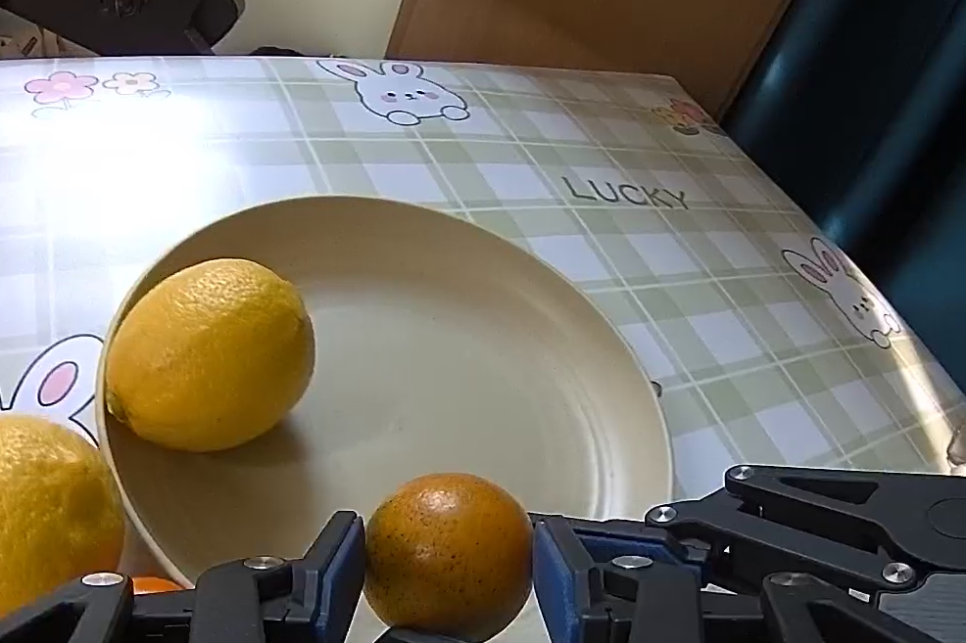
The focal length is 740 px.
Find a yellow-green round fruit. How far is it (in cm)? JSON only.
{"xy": [212, 356], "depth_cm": 19.0}
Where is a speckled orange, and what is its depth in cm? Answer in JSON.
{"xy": [451, 537], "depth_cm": 14.5}
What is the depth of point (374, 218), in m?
0.292
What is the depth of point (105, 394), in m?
0.197
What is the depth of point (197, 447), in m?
0.200
